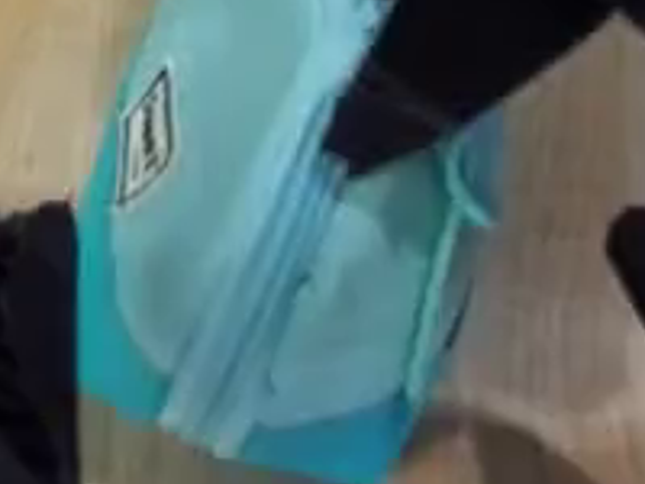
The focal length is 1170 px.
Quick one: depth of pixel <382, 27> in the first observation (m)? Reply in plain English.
From the lens, pixel <382, 27> in the first observation is about 0.171m away.

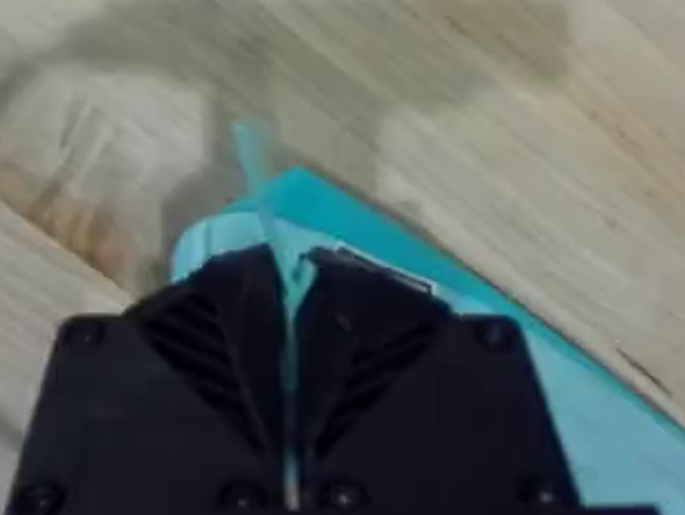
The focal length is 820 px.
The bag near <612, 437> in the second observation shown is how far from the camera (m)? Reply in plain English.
The bag near <612, 437> in the second observation shown sits 0.300m from the camera.

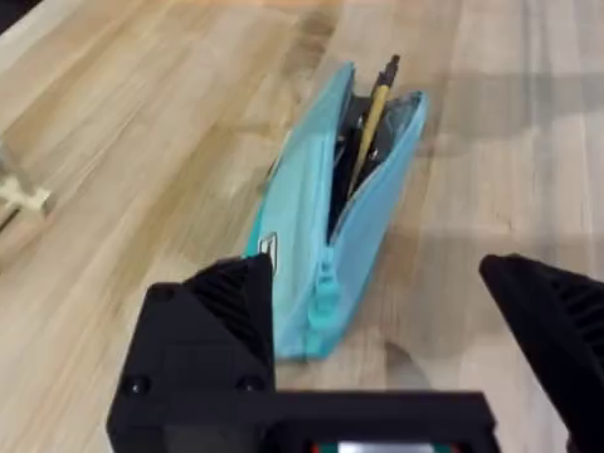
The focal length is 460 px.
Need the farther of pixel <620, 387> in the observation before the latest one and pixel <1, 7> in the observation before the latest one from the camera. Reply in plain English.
For pixel <620, 387> in the observation before the latest one versus pixel <1, 7> in the observation before the latest one, the deeper object is pixel <620, 387> in the observation before the latest one.

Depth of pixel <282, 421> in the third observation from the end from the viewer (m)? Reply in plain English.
The range from the camera to pixel <282, 421> in the third observation from the end is 0.222m.

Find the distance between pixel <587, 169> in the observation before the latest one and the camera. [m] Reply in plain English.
Relative to the camera, pixel <587, 169> in the observation before the latest one sits at a depth of 0.298m.

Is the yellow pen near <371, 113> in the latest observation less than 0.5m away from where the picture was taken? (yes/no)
yes

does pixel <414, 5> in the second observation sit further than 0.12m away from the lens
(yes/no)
yes

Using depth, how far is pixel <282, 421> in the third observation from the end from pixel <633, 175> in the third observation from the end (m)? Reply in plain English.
Pixel <282, 421> in the third observation from the end and pixel <633, 175> in the third observation from the end sit about 0.171m from each other.

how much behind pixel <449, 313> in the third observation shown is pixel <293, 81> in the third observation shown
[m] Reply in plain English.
Depth-wise, pixel <293, 81> in the third observation shown exceeds pixel <449, 313> in the third observation shown by 0.127m.

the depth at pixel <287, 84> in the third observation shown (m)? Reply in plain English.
Relative to the camera, pixel <287, 84> in the third observation shown sits at a depth of 0.468m.

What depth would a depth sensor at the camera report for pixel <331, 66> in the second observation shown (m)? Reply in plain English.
From where the picture was taken, pixel <331, 66> in the second observation shown is about 0.277m away.

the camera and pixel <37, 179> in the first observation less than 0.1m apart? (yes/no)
no

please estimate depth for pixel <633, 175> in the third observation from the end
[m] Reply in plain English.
Pixel <633, 175> in the third observation from the end appears at a camera distance of 0.356m.

